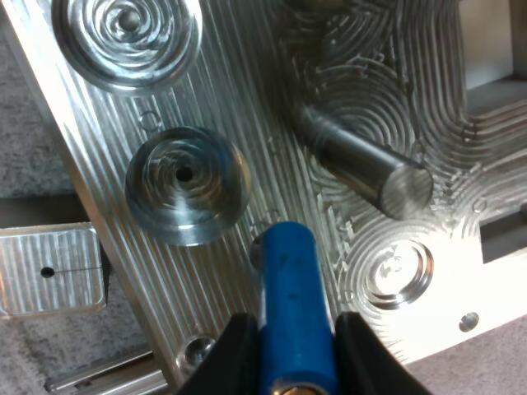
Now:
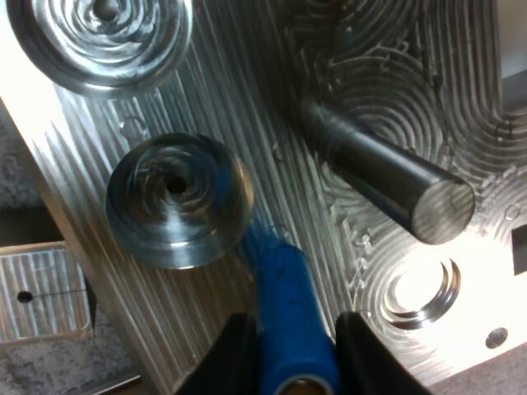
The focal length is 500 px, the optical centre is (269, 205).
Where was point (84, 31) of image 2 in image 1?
[110, 40]
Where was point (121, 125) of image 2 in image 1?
[140, 118]
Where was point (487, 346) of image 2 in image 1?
[461, 329]
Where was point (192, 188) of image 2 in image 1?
[197, 177]
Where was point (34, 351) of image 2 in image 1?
[50, 329]
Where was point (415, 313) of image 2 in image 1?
[394, 296]
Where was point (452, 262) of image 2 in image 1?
[425, 248]
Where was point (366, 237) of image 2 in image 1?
[349, 223]
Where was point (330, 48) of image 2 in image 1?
[317, 57]
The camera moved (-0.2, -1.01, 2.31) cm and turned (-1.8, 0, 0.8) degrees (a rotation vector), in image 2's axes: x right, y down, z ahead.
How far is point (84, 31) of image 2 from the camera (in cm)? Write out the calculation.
In image 1: (110, 40)
Lens distortion: small
Without the rotation = (110, 40) rotated by (1.8, 0, -0.8) degrees = (106, 25)
Parallax in x = 106 - 84 = 22 px
Pixels from centre = 106 - 269 = -163 px
Depth = (focal length × move right - pixels from centre × move ahead) / parallax = (500 × (-0.2) - (-163) × 2.31) / 22 = (-100 - (-376.53)) / 22 = 276.53 / 22 = 12.6 cm
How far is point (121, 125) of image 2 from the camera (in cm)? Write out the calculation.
In image 1: (140, 118)
Lens distortion: small
Without the rotation = (140, 118) rotated by (1.8, 0, -0.8) degrees = (138, 104)
Parallax in y = 104 - 125 = -21 px
Pixels from centre = 104 - 205 = -101 px
Depth = (focal length × move down - pixels from centre × move ahead) / parallax = (500 × (-1.01) - (-101) × 2.31) / (-21) = (-505 - (-233.31)) / (-21) = -271.69 / (-21) = 12.9 cm
